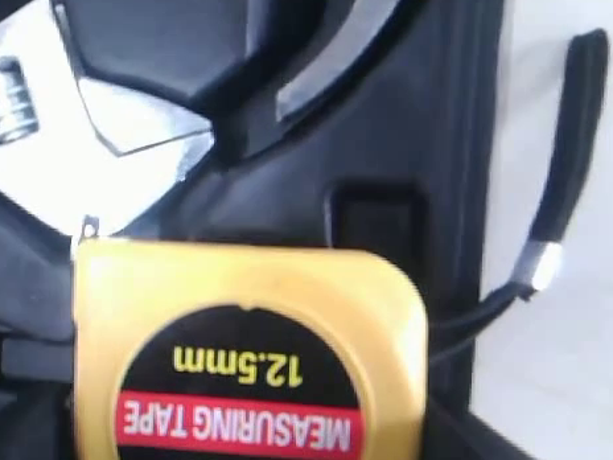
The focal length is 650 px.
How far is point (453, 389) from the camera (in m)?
0.120
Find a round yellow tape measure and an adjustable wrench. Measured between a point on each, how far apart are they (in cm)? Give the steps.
Round yellow tape measure: pixel (245, 411), depth ~ 9.8 cm
Adjustable wrench: pixel (60, 127), depth ~ 14.5 cm
Gap in the image plane ~ 6.6 cm
Depth gap = 14.5 - 9.8 = 4.7 cm
Distance = sqrt(gap in the image plane**2 + depth gap**2) = sqrt(6.6**2 + 4.7**2) = 8.1 cm
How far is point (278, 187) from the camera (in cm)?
13.6
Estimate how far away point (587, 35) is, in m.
0.133
